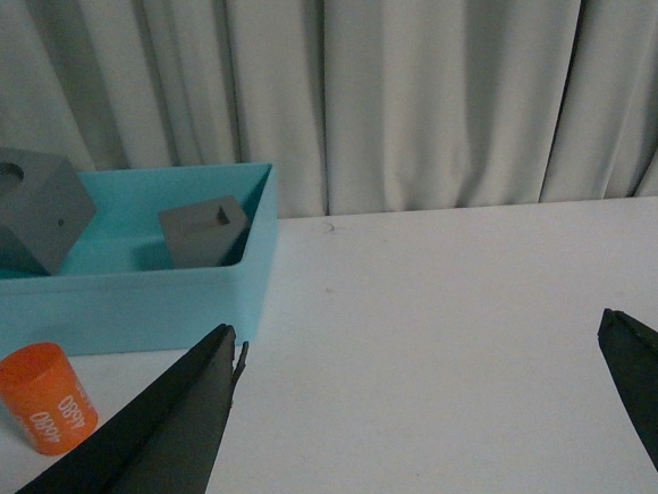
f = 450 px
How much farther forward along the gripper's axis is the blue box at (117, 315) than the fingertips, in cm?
24.6
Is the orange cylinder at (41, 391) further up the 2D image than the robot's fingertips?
no
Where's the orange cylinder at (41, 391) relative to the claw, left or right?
left
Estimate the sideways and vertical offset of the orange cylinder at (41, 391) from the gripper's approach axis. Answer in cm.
24.5 to the left / 19.9 down
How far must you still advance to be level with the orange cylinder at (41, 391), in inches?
5.8
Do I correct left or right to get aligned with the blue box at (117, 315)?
left
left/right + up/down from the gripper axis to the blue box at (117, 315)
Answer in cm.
23.9 to the left / 21.2 down
